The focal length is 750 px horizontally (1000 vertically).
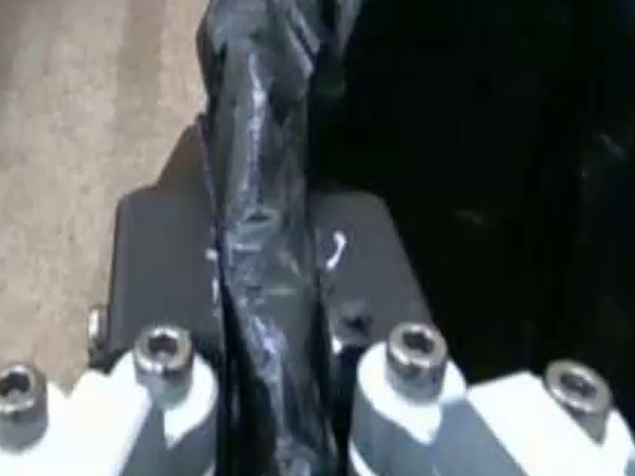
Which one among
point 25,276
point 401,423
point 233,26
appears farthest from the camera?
point 25,276

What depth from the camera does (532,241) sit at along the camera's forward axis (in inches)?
9.55

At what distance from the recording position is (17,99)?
772 mm

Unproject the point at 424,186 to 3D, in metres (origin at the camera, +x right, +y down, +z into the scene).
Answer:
(0.028, -0.011, 0.215)

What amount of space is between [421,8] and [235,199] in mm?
90

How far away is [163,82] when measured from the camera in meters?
0.77

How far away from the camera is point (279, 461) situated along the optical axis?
9.1cm

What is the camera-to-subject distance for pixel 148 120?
736 millimetres

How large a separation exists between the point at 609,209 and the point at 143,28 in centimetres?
67.0

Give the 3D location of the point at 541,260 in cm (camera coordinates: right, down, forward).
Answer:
(6.7, 0.5, 24.6)

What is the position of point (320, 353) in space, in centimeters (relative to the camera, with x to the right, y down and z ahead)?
(0.0, 1.1, 10.0)

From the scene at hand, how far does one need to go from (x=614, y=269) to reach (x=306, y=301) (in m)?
0.17

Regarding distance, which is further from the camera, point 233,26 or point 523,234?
point 523,234

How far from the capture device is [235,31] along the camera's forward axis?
119 millimetres

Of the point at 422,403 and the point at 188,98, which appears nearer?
the point at 422,403

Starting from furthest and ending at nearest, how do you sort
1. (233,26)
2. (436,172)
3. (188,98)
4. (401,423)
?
(188,98), (436,172), (233,26), (401,423)

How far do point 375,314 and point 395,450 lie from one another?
0.052 ft

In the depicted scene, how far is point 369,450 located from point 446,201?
5.36 inches

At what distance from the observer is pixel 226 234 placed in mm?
104

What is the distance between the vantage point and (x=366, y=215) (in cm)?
11.9

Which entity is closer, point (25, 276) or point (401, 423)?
point (401, 423)

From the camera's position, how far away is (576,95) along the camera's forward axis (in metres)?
0.22

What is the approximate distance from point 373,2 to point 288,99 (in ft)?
0.16
